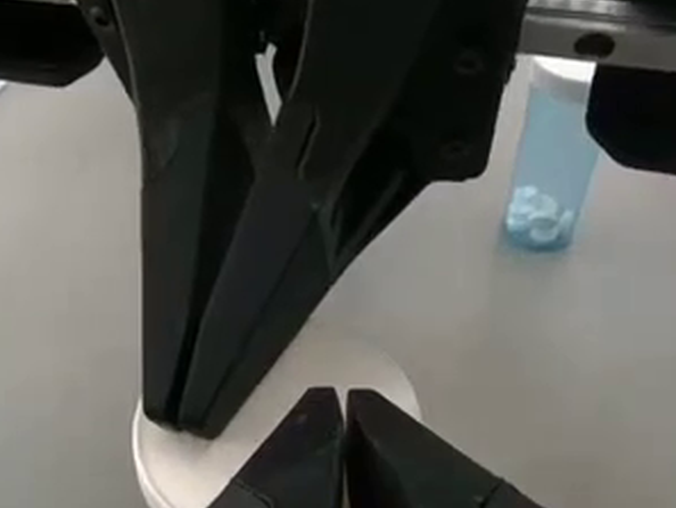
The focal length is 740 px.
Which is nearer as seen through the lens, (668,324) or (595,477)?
(595,477)

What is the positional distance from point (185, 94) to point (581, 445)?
13.2 centimetres

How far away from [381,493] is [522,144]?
0.168m

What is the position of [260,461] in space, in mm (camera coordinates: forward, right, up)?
(79, -9, -23)

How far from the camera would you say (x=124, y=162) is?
0.903ft

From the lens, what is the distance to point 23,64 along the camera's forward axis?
154mm

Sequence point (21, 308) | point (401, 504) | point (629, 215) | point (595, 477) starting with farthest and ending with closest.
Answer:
point (629, 215), point (21, 308), point (595, 477), point (401, 504)

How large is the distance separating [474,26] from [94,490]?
13.6cm

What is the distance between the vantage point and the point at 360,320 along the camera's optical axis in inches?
8.61

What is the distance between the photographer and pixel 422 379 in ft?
0.664

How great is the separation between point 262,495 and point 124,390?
0.450 ft

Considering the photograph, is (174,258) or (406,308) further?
(406,308)

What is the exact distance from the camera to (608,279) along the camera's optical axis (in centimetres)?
23.4

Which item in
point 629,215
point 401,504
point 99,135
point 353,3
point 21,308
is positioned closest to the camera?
point 401,504

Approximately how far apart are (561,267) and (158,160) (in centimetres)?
15.3

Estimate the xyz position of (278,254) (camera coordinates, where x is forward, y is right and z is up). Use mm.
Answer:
(116, -9, 0)

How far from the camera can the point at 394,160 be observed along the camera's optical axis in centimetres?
12.1

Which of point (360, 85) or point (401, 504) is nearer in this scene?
point (401, 504)

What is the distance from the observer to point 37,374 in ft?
0.656

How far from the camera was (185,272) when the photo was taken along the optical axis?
4.68 inches

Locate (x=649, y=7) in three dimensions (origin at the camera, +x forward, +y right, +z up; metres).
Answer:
(0.115, 0.046, 0.036)

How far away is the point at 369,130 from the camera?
113 millimetres

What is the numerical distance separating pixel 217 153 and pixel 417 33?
0.037 metres
